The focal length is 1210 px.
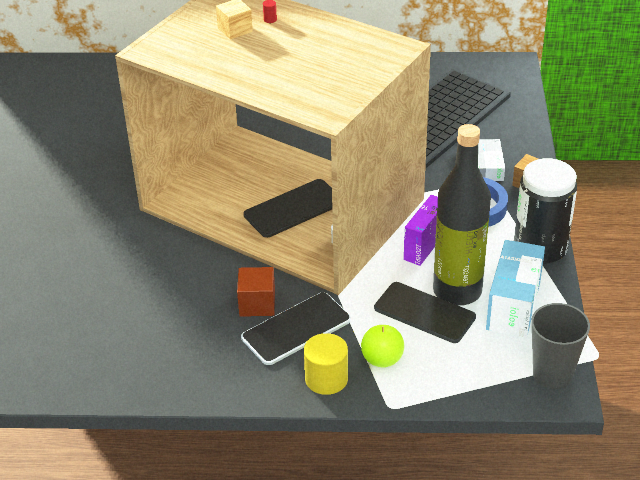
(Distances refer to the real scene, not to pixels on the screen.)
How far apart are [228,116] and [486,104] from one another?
46.8cm

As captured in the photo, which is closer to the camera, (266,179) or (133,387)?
(133,387)

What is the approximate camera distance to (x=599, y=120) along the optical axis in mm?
3497

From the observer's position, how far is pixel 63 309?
6.093 ft

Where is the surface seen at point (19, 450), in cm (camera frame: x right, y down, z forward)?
(-70.1, 49.1, 283.4)

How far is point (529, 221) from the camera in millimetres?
1858

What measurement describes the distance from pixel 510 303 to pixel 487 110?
0.549 m

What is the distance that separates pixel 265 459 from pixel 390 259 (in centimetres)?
102.2

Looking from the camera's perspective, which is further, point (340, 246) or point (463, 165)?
point (340, 246)

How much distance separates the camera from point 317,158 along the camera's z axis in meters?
2.109

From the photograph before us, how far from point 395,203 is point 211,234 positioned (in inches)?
11.88

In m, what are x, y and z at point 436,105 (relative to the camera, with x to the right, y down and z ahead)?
(0.212, -0.244, 2.206)

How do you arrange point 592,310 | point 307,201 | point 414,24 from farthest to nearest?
point 592,310 → point 414,24 → point 307,201

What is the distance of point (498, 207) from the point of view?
1.976m

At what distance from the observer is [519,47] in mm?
2353

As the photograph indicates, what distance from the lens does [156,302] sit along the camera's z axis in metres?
1.864

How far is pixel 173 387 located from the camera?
173.4cm

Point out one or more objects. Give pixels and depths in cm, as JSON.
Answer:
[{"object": "phone", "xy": [295, 328], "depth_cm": 180.4}, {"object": "block", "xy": [234, 18], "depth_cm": 183.5}]
